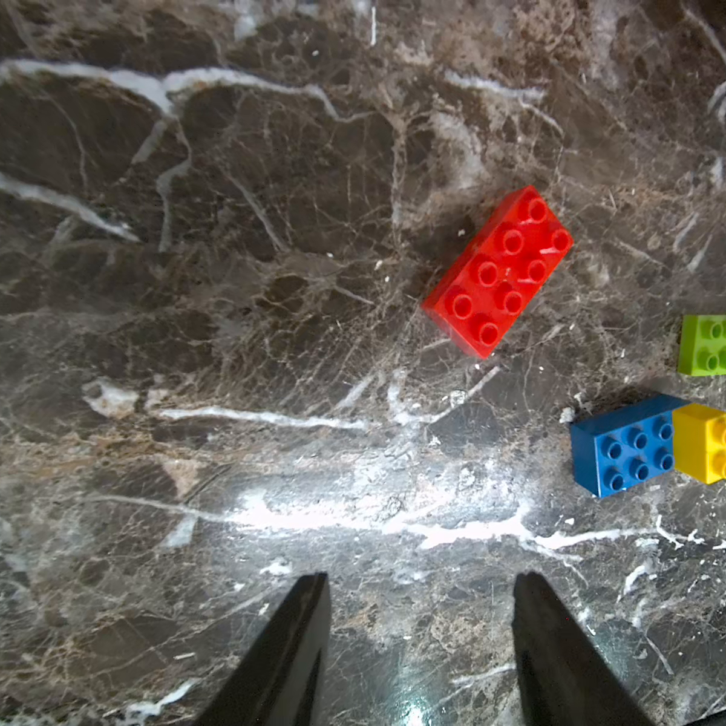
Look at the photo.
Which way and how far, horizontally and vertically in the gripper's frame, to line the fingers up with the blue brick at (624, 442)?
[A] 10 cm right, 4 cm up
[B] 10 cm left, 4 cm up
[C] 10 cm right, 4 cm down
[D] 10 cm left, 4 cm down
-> C
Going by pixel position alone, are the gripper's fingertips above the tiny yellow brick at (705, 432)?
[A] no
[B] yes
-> A
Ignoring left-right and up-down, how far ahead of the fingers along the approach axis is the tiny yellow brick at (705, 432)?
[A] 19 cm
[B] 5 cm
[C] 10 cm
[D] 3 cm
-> C
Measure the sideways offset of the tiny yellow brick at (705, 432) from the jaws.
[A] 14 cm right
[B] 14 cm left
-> A
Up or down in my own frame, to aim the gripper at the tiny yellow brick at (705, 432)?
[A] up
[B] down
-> B
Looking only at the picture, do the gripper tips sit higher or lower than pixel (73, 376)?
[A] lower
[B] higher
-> A
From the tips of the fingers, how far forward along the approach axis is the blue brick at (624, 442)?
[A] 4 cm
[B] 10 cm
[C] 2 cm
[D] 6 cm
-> B
